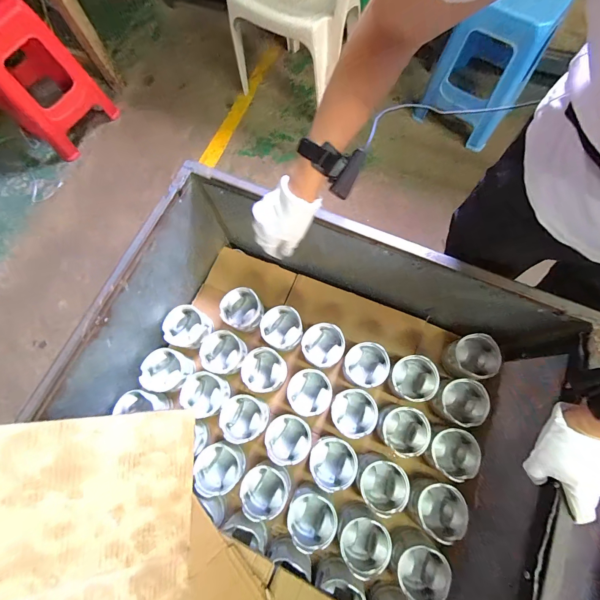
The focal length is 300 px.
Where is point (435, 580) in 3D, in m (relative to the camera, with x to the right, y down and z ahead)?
(0.238, 0.492, 0.533)

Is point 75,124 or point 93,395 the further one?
point 75,124

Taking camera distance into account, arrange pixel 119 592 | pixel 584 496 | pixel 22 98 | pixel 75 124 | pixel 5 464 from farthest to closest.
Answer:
pixel 75 124 > pixel 22 98 > pixel 119 592 > pixel 5 464 > pixel 584 496

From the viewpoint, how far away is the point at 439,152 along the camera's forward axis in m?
1.329

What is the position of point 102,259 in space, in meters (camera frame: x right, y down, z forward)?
(-0.902, -0.183, 1.387)

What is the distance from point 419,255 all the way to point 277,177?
0.985 meters

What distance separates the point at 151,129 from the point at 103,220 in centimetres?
49.8

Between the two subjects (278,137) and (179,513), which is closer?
(179,513)

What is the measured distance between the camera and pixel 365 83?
36.8 centimetres

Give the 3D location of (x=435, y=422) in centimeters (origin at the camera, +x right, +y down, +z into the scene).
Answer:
(30.3, 27.5, 67.9)

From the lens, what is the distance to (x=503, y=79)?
1.077 meters

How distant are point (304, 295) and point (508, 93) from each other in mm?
1132

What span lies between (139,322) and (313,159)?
477mm

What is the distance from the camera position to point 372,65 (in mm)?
354

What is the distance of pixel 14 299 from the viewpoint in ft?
4.040

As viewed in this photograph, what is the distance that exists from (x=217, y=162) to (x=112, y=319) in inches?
40.68

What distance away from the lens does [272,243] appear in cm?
49.8

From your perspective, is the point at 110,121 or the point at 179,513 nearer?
the point at 179,513

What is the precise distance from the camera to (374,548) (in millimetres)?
548

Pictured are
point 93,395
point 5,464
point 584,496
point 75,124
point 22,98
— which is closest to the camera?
point 584,496

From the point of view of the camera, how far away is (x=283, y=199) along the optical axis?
1.497 ft

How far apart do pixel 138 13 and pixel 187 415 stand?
90.19 inches

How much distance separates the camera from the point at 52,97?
149.8cm
